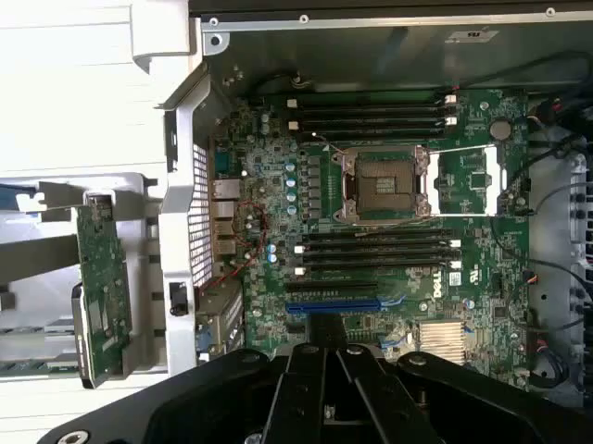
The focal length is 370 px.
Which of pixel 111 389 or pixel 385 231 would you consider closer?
pixel 385 231

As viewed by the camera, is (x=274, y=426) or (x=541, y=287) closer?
(x=274, y=426)

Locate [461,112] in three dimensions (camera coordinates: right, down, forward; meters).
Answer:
(0.162, -0.111, 0.352)

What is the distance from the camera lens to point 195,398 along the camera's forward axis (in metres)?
0.087

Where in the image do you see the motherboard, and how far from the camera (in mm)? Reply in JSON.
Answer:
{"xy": [463, 277], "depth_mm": 360}

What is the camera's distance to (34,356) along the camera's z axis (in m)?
0.377

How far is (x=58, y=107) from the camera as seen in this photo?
37.6 centimetres

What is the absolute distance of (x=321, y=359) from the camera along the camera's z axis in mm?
106

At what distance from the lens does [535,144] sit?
1.151 ft

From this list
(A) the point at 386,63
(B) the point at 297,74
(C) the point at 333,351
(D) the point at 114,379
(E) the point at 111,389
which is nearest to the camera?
(C) the point at 333,351

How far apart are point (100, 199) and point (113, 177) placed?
5.6 centimetres

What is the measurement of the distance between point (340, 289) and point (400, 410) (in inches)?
11.22

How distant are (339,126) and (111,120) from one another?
0.235m

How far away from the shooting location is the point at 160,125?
1.232ft

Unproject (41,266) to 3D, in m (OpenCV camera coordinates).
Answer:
(-0.218, 0.035, 0.308)

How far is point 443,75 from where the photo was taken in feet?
1.038

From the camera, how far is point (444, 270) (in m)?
0.360

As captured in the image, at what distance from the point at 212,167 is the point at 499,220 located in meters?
0.282
